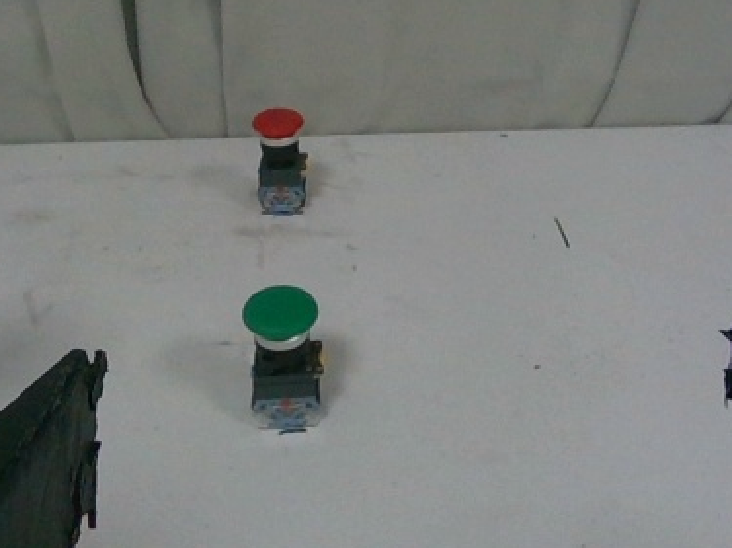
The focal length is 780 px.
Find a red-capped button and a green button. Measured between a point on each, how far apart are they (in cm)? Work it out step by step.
Red-capped button: at (278, 121), depth ≈ 57.3 cm
Green button: at (278, 314), depth ≈ 38.7 cm
Offset in the image plane ≈ 11.0 cm
Depth offset = 57.3 − 38.7 = 18.6 cm
Straight-line distance = √(offset in the image plane² + depth offset²) = √(11.0² + 18.6²) = 21.6 cm
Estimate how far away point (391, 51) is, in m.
0.650
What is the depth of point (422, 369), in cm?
45.6
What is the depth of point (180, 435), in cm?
41.9
